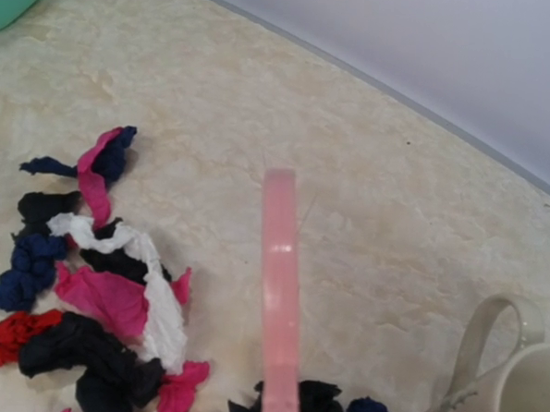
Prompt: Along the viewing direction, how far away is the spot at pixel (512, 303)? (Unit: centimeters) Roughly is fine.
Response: Its depth is about 25 cm.

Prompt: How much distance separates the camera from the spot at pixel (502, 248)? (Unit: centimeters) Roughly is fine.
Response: It's 43 cm away.

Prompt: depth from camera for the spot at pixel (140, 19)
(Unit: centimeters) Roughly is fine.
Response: The depth is 51 cm.

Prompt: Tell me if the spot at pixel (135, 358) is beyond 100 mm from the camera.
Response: Yes.

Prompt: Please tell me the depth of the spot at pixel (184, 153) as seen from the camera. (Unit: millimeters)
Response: It's 410 mm away.

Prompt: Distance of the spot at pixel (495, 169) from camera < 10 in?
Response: No.

